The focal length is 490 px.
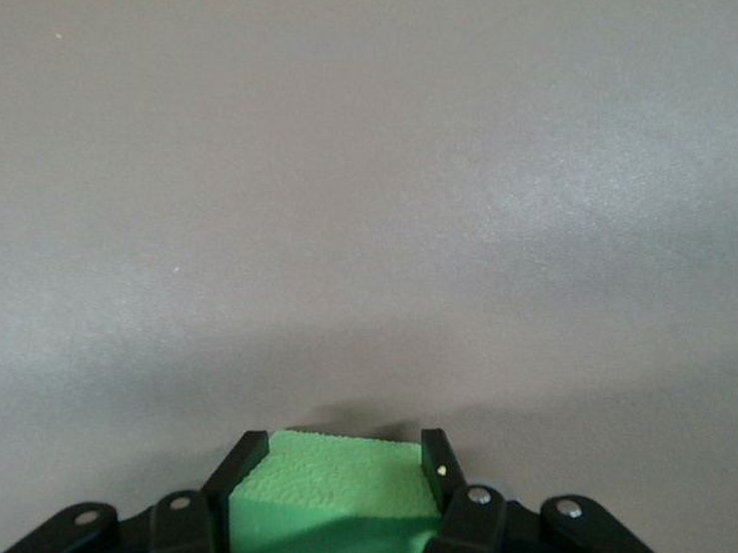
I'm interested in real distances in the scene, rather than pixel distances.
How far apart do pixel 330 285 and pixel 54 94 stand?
135 mm

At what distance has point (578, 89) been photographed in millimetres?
177

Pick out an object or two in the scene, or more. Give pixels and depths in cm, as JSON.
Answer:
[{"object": "green block", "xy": [329, 496], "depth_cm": 13.0}]

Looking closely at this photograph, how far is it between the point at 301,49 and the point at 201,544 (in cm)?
16.7

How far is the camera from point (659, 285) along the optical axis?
0.174 meters

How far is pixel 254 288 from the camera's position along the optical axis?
185 mm

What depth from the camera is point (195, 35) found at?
18.8 centimetres

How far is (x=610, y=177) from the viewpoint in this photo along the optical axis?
176mm

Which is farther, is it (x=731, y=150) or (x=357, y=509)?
(x=731, y=150)

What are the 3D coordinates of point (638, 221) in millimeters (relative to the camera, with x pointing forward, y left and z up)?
(175, -99, 20)

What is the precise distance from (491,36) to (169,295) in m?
0.157

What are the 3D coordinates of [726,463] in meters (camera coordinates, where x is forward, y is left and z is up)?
(0.171, -0.129, -0.068)

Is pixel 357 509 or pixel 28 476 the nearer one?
pixel 357 509

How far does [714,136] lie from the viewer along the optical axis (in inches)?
6.82

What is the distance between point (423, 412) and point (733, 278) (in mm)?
123

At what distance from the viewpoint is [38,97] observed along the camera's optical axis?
0.192 m

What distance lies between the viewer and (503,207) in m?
0.178
